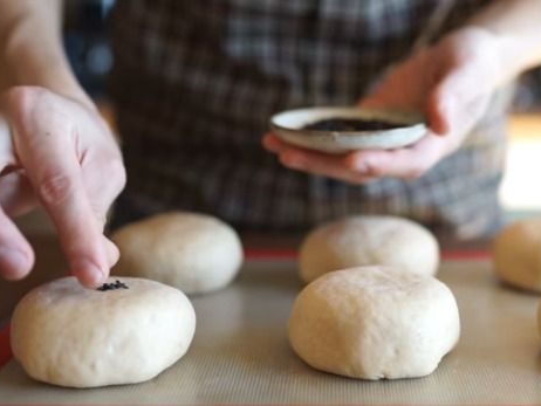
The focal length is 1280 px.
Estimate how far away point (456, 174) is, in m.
0.950
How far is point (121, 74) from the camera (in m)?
0.954
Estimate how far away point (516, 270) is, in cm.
81.4
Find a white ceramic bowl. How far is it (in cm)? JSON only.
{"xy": [348, 138], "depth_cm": 72.9}
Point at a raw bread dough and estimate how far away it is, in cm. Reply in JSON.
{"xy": [100, 331], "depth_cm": 65.6}
